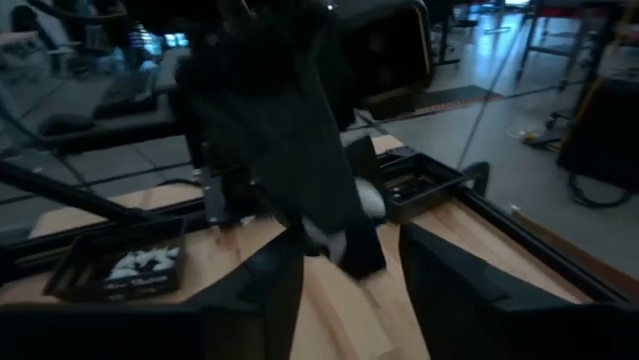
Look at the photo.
Q: Estimate the extra distance from the camera to the point at x=538, y=170 compared with the point at x=428, y=209.
[A] 1.3 feet [B] 5.5 feet [C] 2.7 feet
A: [B] 5.5 feet
Q: Between the point at x=142, y=267 and the point at x=485, y=87, which is at greater depth?
[A] the point at x=142, y=267 [B] the point at x=485, y=87
A: [B] the point at x=485, y=87
Q: what depth is the point at x=474, y=138 at
[A] 9.0 feet [B] 3.7 feet [C] 5.8 feet [D] 14.0 feet
A: [A] 9.0 feet
